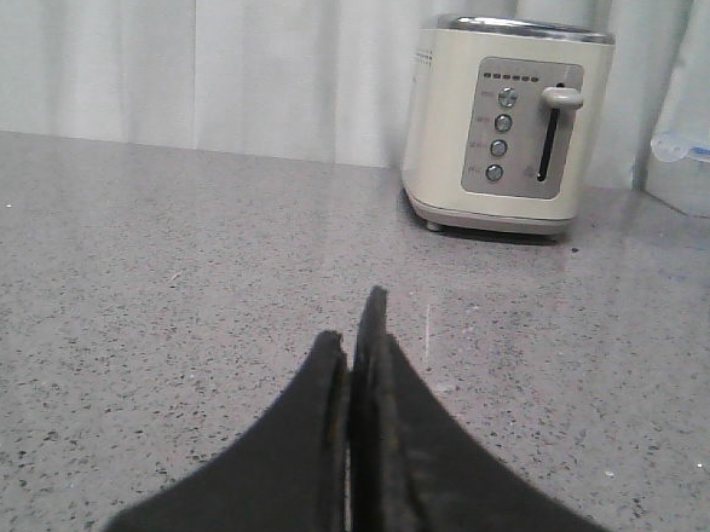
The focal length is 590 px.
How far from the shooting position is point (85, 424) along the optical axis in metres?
0.256

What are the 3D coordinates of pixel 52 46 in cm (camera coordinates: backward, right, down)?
(-71.3, -36.1, -26.2)

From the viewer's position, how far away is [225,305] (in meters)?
0.367

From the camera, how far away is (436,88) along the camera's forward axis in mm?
490

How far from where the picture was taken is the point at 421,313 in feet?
1.233

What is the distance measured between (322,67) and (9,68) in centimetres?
37.8

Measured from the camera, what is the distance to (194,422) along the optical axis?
0.263m

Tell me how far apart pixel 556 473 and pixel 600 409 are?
0.061 meters

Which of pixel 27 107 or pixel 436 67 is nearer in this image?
pixel 436 67

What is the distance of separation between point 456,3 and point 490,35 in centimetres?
27.4

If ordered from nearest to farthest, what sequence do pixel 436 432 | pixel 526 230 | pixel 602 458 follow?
pixel 436 432 < pixel 602 458 < pixel 526 230

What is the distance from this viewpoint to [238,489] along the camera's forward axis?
0.205 feet

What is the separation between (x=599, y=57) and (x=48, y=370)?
1.417ft

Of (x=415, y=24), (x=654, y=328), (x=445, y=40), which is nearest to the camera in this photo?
(x=654, y=328)

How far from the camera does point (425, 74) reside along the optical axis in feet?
1.720

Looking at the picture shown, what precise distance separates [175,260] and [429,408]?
0.365 m

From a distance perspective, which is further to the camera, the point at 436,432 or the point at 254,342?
the point at 254,342

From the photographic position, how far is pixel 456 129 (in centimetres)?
48.4

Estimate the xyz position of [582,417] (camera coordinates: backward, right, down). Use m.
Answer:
(-0.290, 0.109, 0.072)

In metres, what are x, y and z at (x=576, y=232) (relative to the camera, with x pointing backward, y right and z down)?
(-0.567, 0.211, -0.032)

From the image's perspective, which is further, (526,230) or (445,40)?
(526,230)

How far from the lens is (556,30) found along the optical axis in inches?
17.87

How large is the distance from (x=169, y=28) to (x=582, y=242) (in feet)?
1.715
